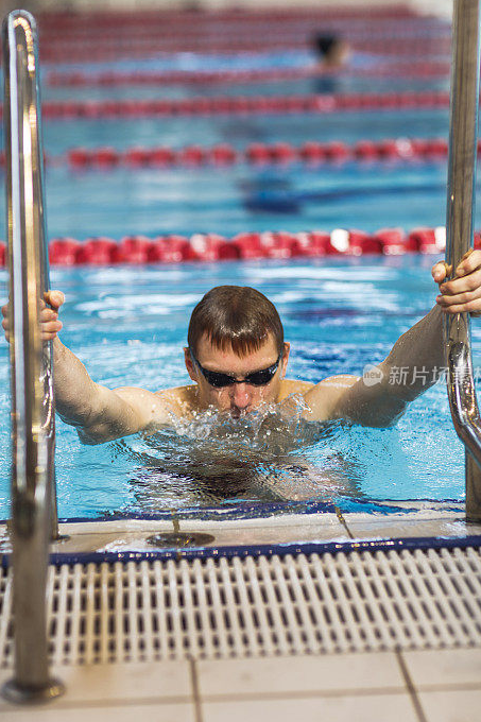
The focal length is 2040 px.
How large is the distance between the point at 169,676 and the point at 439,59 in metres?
28.1

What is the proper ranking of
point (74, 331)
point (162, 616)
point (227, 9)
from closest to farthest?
point (162, 616) < point (74, 331) < point (227, 9)

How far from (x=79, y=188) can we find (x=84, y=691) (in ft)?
44.8

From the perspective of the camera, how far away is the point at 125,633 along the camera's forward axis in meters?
3.70

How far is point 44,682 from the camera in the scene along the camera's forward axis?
331 cm

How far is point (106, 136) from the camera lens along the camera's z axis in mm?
21396

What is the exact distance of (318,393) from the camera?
6.18 m

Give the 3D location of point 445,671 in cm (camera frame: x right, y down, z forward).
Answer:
(35, 53, 346)

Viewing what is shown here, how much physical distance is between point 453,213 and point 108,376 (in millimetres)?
4946

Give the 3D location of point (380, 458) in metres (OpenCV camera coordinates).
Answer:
(0.47, 0.33, 6.87)

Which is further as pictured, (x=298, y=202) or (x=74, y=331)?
(x=298, y=202)

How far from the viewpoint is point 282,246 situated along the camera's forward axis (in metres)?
12.2

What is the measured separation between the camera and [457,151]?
13.5 feet

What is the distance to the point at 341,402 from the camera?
609 cm

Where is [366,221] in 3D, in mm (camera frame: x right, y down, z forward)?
(887, -980, 14332)

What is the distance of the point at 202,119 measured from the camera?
2332 cm

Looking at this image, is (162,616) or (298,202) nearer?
(162,616)

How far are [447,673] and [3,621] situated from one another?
0.84 meters

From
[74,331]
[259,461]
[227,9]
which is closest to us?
[259,461]

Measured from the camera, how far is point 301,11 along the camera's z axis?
40.9 meters

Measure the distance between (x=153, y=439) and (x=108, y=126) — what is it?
16528 millimetres

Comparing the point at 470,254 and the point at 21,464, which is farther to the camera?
the point at 470,254

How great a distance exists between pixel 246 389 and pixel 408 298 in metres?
5.26
